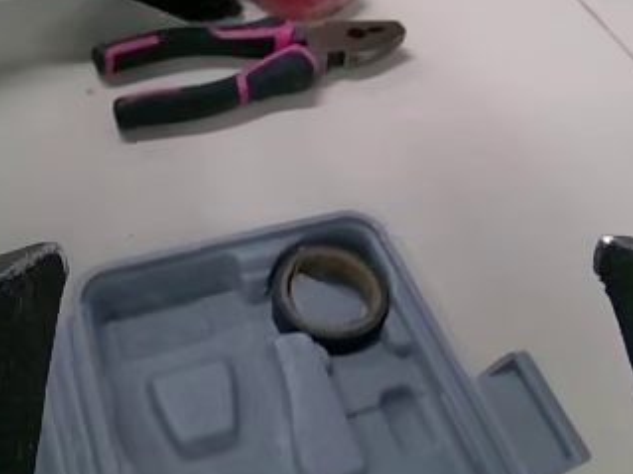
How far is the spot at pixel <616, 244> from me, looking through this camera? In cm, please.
About 9.9 centimeters from the camera.
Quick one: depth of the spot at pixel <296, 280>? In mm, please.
Looks like 298 millimeters.
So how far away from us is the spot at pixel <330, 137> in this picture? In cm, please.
Roughly 36.0 centimeters.
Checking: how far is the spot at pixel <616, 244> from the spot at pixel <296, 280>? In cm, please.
~20.5 centimeters
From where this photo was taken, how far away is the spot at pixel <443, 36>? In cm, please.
Estimated at 41.9 centimeters.
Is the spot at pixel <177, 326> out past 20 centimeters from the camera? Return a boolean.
true
